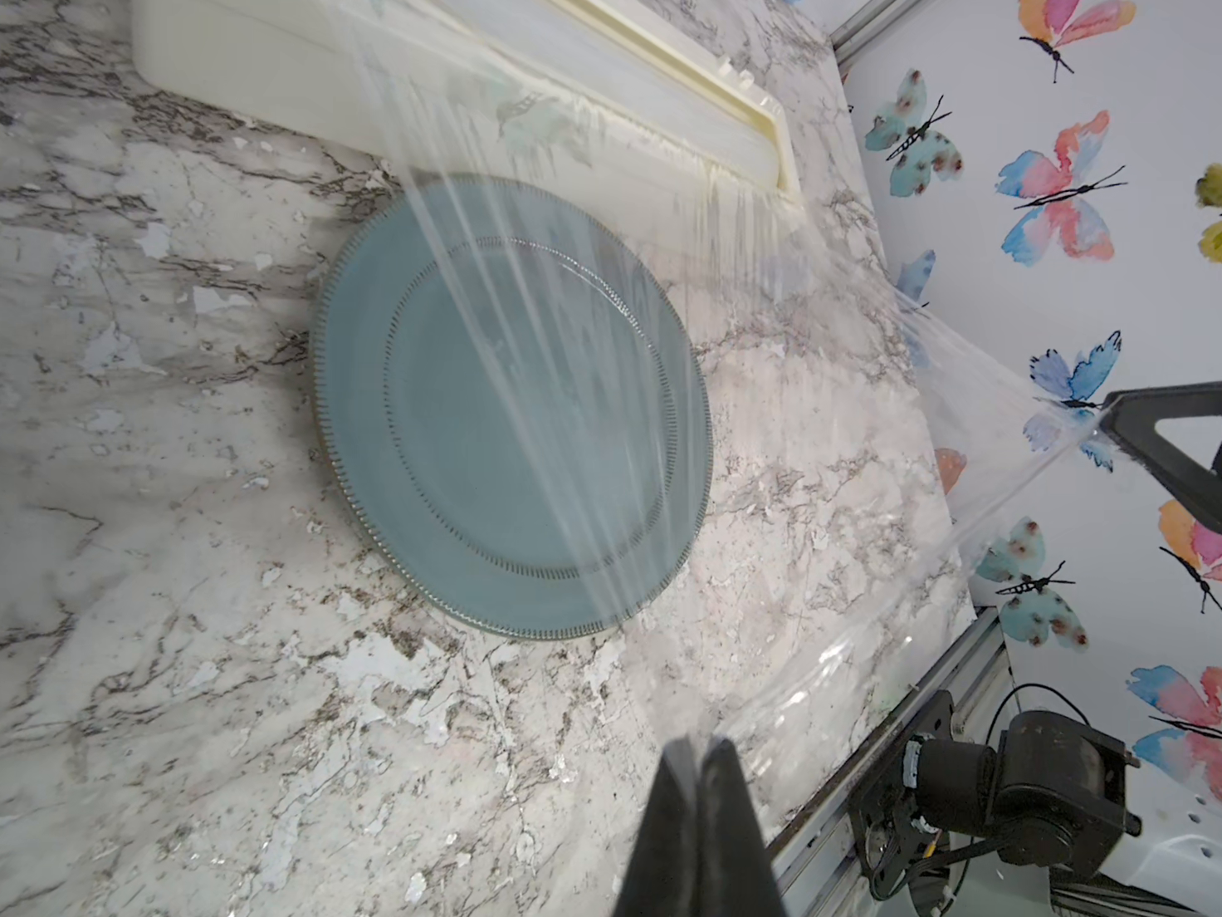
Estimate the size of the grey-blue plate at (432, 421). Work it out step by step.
Real size ≈ 23.3 cm
Opposite edges: (367, 221), (657, 596)
Size in the image = √((657 - 367)² + (596 - 221)²) = 474 px
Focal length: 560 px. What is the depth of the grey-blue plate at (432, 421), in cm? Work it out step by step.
Depth = focal length · real size / size in the image = 560 · 23.3 / 474 = 27.5 cm
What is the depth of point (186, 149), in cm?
21.3
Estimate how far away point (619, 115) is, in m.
0.290
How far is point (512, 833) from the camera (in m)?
0.248
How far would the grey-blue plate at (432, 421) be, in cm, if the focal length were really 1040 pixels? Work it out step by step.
Depth = focal length · real size / size in the image = 1040 · 23.3 / 474 = 51.1 cm
